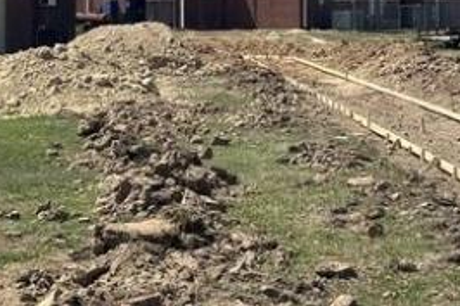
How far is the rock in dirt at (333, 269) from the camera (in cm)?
867.2
